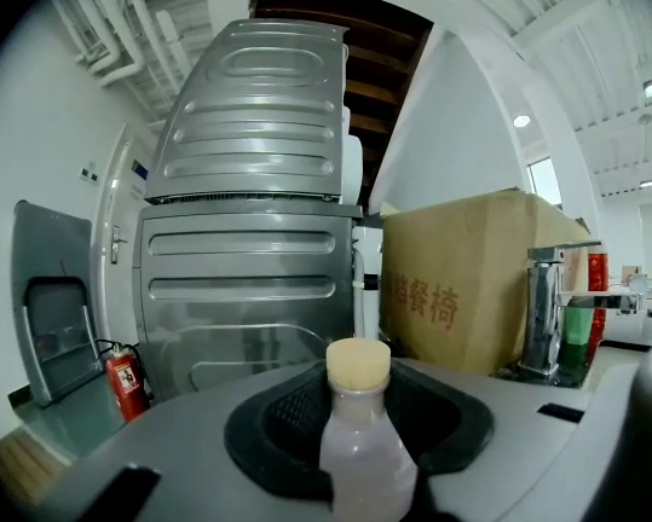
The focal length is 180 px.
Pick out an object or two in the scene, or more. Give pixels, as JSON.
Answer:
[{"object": "bottle", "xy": [368, 464]}]

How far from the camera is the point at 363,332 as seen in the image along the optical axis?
0.396m

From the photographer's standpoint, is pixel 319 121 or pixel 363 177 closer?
pixel 319 121

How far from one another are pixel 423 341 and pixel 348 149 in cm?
55.0

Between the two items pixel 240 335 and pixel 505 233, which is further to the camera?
pixel 240 335

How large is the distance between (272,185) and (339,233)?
0.178 metres

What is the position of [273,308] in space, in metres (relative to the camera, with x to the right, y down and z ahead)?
(-0.108, 0.096, 0.364)

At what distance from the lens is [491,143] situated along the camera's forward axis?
621mm

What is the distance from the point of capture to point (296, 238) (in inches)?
15.04

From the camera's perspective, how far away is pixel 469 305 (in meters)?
0.276

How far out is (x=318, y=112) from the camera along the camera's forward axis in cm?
40.6

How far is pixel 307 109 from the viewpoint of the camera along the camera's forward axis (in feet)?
1.314

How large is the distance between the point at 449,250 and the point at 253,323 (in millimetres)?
436

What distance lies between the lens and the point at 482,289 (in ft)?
0.837

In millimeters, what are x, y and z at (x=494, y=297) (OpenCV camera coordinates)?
(288, 61, 233)

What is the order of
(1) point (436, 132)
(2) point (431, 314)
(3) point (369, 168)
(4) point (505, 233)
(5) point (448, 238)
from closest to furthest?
1. (4) point (505, 233)
2. (5) point (448, 238)
3. (2) point (431, 314)
4. (1) point (436, 132)
5. (3) point (369, 168)

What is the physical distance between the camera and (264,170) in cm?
37.7

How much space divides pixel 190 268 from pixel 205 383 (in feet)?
0.828
